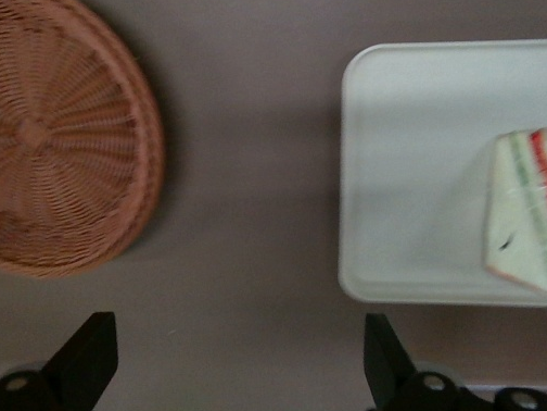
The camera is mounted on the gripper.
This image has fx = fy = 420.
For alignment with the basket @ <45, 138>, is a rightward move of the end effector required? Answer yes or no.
No.
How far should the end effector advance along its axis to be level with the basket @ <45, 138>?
28.2 cm.
